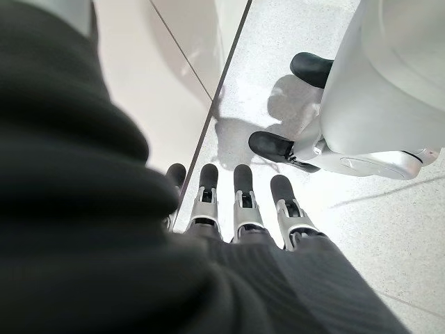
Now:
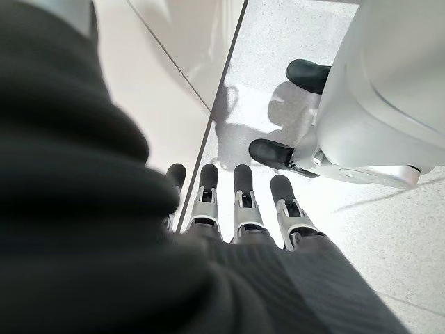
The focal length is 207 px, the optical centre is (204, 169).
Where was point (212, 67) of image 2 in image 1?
[216, 54]
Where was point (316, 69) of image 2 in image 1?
[320, 63]
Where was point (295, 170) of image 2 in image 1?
[295, 163]
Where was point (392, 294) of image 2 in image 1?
[384, 291]
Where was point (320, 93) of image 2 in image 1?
[323, 87]
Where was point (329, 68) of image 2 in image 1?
[333, 61]
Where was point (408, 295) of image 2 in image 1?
[400, 292]
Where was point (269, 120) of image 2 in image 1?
[270, 113]
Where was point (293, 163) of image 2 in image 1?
[293, 156]
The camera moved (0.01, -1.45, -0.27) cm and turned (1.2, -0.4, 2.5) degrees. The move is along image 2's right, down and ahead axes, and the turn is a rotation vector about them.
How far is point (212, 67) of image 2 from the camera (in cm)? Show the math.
Same point in image 1: (216, 54)
Lens distortion: small
Without the rotation = (216, 54) rotated by (-1.2, 0.4, -2.5) degrees = (212, 59)
Parallax in y = 59 − 67 = -8 px, too small to triangulate
Estimated depth ≈ 45.5 cm
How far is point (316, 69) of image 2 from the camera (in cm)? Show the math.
Same point in image 1: (320, 63)
Lens distortion: small
Without the rotation = (320, 63) rotated by (-1.2, 0.4, -2.5) degrees = (316, 63)
Parallax in y = 63 − 69 = -6 px, too small to triangulate
Estimated depth ≈ 49.6 cm
